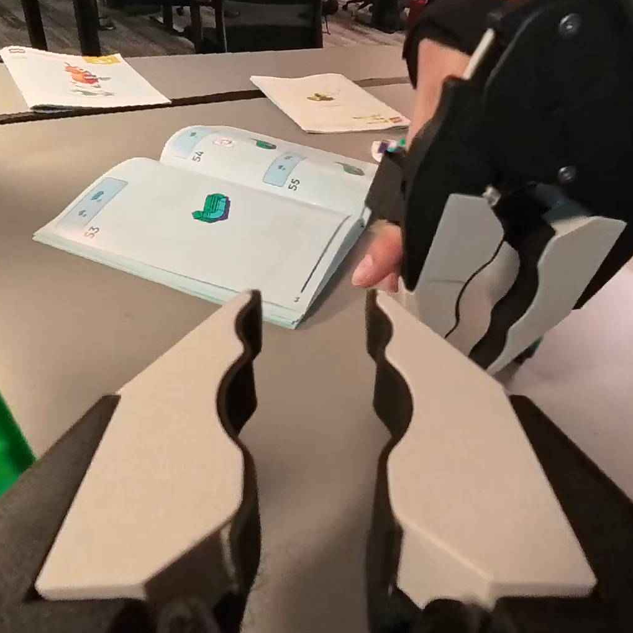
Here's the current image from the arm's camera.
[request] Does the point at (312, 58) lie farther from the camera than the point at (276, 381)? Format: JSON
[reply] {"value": true}
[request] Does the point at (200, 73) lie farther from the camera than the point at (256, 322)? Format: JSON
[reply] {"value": true}
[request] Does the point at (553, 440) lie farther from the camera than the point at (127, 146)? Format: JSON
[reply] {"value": false}
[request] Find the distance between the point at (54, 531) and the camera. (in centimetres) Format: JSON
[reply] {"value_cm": 7}
